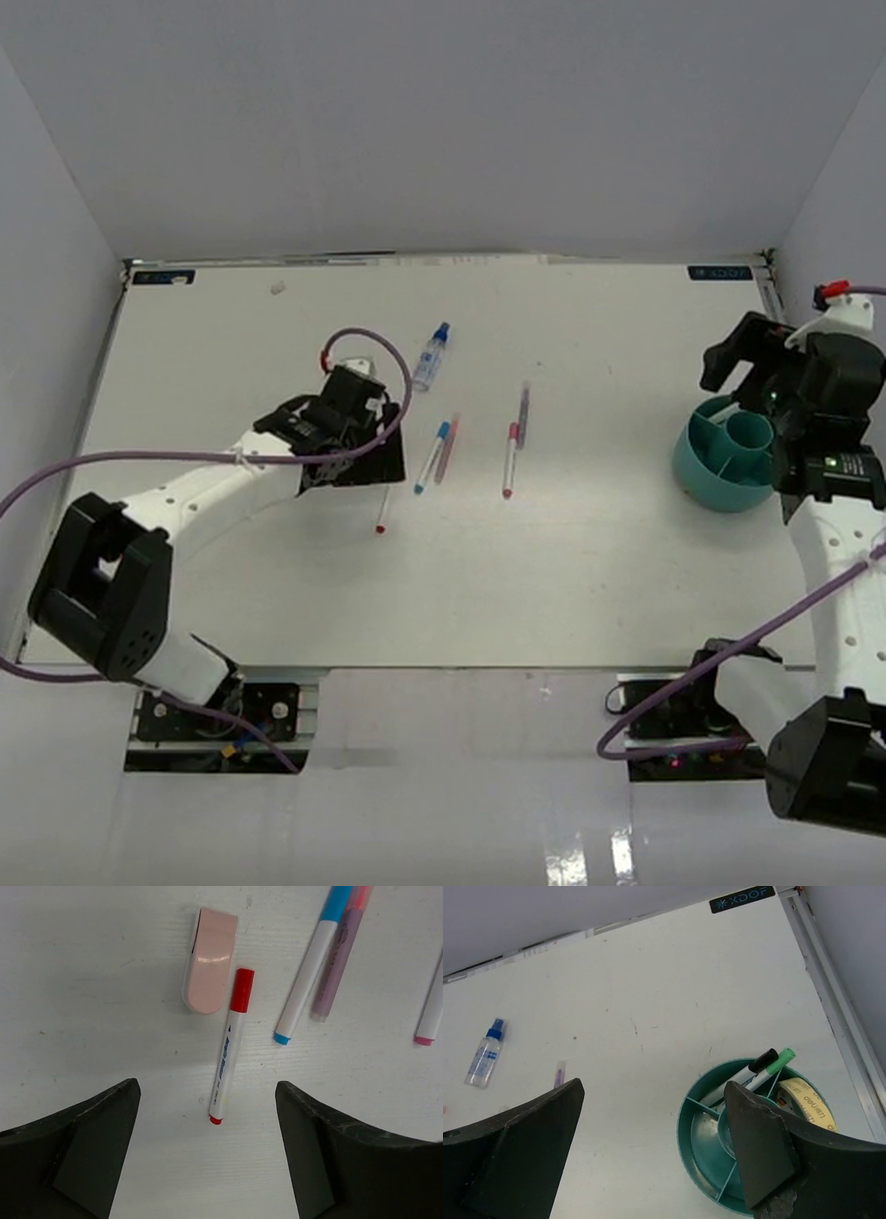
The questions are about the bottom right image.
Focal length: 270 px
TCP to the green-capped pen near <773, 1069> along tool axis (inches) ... 3.1
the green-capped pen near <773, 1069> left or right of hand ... right
